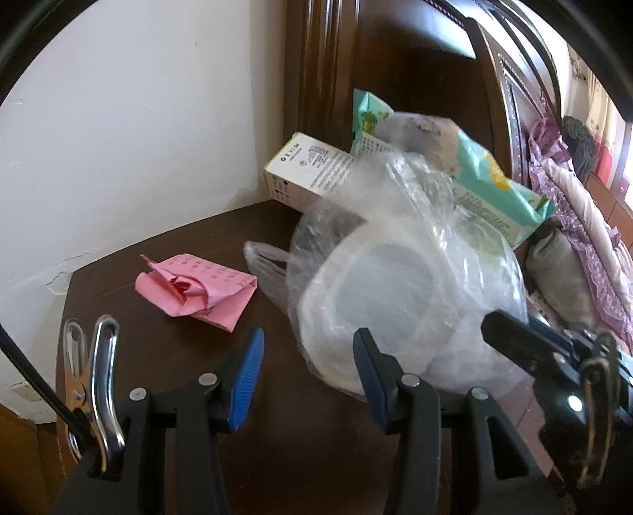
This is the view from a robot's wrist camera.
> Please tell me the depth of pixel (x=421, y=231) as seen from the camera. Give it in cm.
12.5 cm
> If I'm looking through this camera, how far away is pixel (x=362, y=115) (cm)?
14.5 cm
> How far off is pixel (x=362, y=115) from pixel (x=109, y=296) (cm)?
26.2 cm
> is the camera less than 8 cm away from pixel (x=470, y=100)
no
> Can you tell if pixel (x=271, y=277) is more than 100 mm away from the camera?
yes
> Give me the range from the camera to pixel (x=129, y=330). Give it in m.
0.150 m
